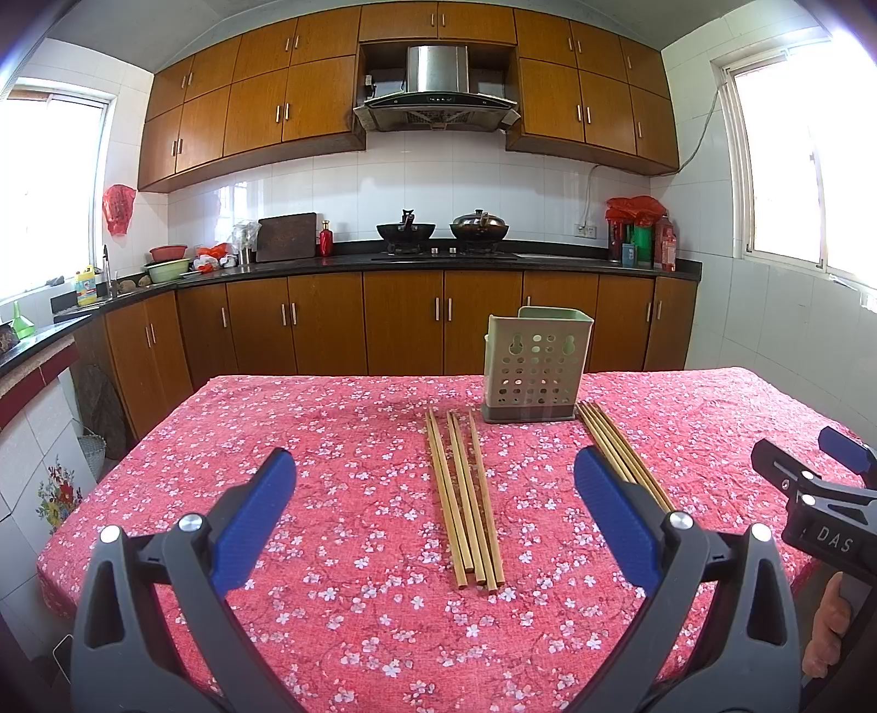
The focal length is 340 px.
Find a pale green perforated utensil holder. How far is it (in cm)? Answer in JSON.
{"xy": [535, 368], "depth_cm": 41.2}
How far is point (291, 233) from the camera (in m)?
1.904
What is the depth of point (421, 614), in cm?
18.2
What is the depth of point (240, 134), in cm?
139.5
